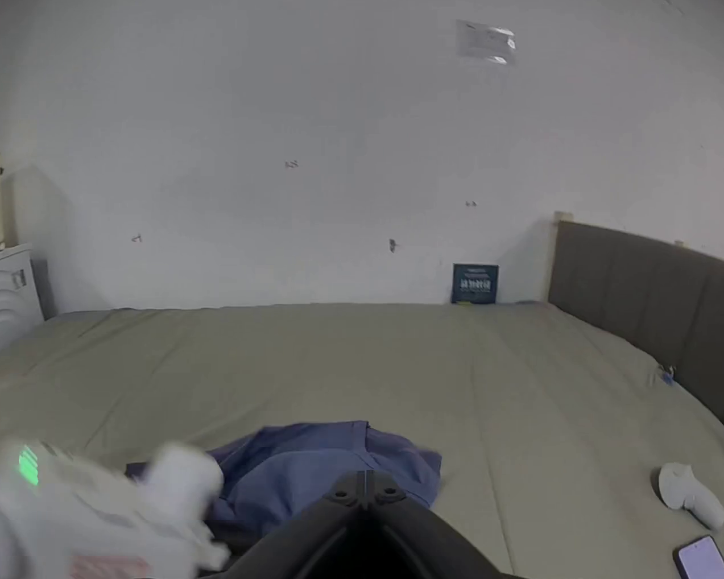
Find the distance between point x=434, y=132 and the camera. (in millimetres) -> Looks like 1013 mm.
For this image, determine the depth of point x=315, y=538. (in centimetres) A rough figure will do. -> It's 6 cm away.
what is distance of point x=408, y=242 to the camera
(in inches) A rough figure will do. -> Close to 44 in.
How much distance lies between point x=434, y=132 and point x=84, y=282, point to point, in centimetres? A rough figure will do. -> Roughly 156 cm.
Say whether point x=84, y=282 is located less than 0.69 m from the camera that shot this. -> no
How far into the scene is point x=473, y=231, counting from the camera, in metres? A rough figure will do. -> Estimated at 1.10 m.
